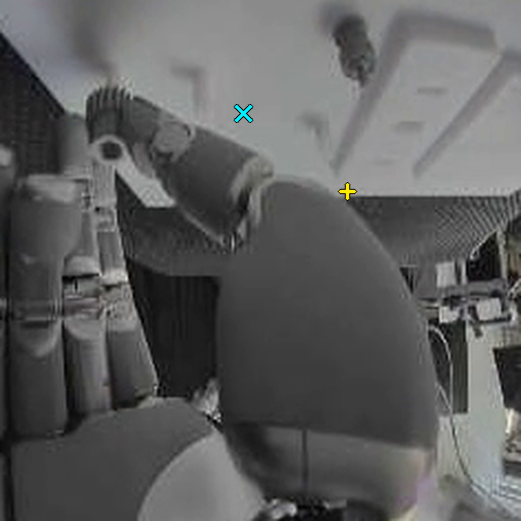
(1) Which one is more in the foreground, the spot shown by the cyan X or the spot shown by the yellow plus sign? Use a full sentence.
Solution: Between the spot shown by the yellow plus sign and the spot shown by the cyan X, the nearer to the camera turns out to be the spot shown by the cyan X.
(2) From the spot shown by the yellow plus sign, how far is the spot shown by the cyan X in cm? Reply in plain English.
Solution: Straight-line distance, the spot shown by the yellow plus sign to the spot shown by the cyan X: 13.4 centimeters.
